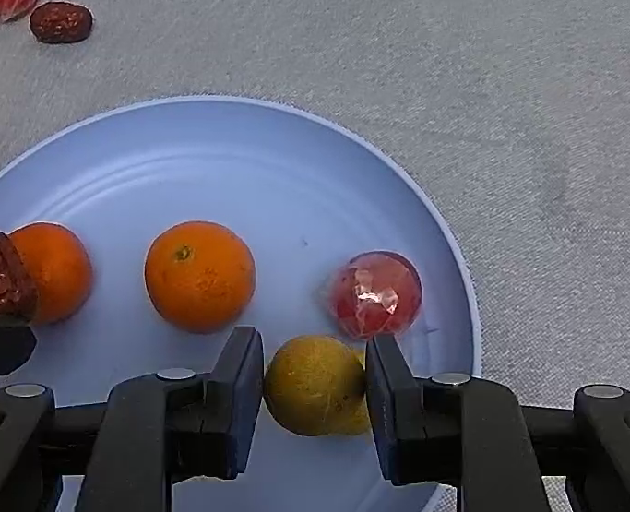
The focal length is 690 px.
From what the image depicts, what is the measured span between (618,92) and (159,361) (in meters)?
0.229

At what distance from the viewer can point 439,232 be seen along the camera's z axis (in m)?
0.233

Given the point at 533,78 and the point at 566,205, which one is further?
the point at 533,78

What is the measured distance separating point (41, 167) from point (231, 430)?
19.6 centimetres

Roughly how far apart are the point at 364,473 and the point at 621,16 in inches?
10.13

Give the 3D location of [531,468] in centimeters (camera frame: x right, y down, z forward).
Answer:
(2.5, 2.5, 7.5)

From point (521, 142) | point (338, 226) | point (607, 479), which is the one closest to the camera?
point (607, 479)

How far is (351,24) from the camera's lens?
31.8cm

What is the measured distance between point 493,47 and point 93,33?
7.86 inches

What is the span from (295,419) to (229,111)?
0.156m

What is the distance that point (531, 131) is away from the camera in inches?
11.06

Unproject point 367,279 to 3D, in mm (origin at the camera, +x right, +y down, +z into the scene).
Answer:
(17, 7, 222)

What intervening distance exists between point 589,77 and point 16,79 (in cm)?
27.8

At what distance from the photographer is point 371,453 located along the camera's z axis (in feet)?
0.713

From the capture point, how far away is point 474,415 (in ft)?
0.300

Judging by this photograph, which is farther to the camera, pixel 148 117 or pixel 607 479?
pixel 148 117

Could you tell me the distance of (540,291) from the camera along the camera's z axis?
24.5cm

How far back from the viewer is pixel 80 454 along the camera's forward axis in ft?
0.288

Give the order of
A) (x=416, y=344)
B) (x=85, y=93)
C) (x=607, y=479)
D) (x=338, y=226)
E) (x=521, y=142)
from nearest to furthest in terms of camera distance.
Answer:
(x=607, y=479)
(x=416, y=344)
(x=338, y=226)
(x=521, y=142)
(x=85, y=93)

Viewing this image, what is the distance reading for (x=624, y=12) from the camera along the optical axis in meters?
0.315

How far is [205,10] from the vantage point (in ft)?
1.082

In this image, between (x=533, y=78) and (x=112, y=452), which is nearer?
(x=112, y=452)

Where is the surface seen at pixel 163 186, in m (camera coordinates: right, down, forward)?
(-0.060, -0.027, 0.270)
